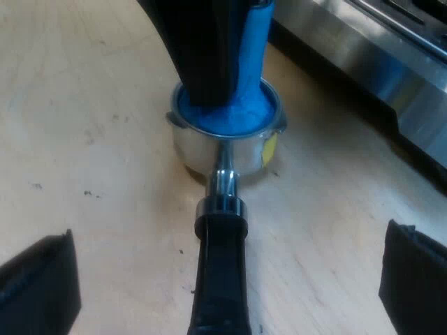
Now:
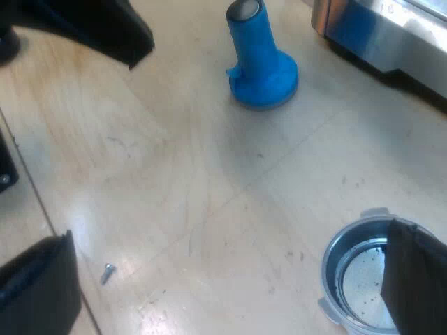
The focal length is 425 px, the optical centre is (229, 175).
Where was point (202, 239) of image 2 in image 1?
[26, 98]
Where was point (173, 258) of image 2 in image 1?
out of view
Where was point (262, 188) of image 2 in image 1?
[99, 66]
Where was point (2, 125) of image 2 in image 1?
out of view
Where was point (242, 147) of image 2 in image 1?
[86, 34]
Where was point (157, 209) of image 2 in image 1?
out of view
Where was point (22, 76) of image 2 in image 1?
out of view
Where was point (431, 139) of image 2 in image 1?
hidden
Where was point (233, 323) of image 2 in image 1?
[43, 164]
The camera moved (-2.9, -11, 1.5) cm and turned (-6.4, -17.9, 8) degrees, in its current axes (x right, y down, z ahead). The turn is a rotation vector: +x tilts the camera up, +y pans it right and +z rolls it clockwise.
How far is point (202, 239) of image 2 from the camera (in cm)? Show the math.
Match in image 1: (26, 98)
Lens distortion: small
Corrected for the turn = (26, 98) rotated by (6.4, 17.9, -8) degrees = (158, 76)
Parallax in y = 76 − 239 = -163 px
Pixels from centre = 76 − 175 = -99 px
Depth = (focal length × move down − pixels from centre × move ahead) / parallax = (425 × (-11) − (-99) × 1.5) / (-163) = (-4675 − (-148.5)) / (-163) = -4526.5 / (-163) = 27.8 cm
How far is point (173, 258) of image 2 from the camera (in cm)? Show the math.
Match in image 1: out of view, so can't triangulate
Depth by eye ≈ 27.5 cm
